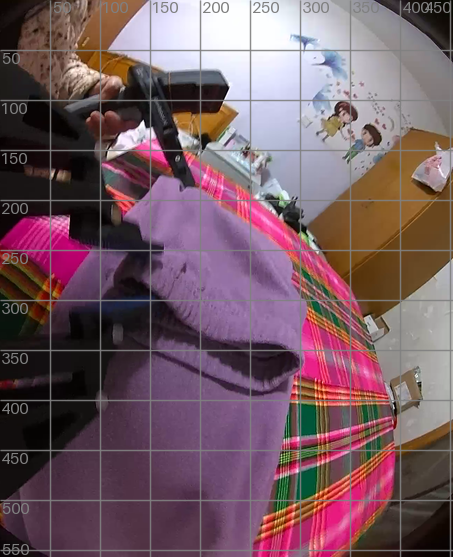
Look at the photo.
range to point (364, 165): 1.30 m
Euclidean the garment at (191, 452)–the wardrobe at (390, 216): 1.44 m
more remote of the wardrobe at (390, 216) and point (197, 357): the wardrobe at (390, 216)
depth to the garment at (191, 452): 0.10 m
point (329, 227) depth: 1.46 m
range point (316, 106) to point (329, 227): 1.01 m
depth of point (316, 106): 1.12 m
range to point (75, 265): 0.13 m
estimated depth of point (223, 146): 1.32 m
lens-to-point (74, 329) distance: 0.06 m
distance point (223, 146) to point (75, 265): 1.51 m
